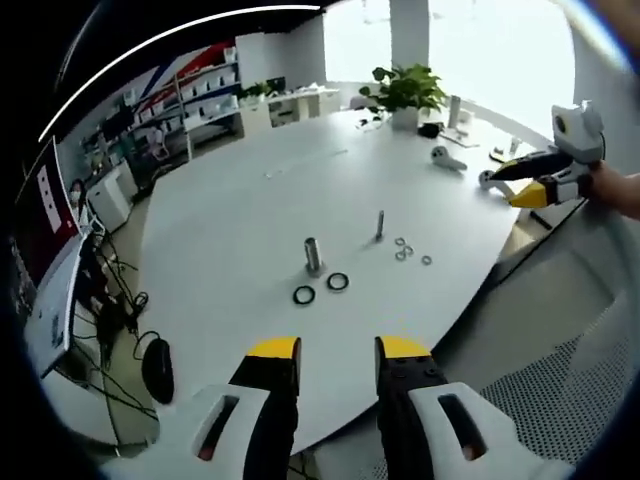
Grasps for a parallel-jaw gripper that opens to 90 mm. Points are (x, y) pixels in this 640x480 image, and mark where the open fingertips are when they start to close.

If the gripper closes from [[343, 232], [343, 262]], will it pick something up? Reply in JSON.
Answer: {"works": false, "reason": "misses"}

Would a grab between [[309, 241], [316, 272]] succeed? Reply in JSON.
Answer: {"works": true}

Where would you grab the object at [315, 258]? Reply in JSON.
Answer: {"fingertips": [[299, 262], [326, 251]]}

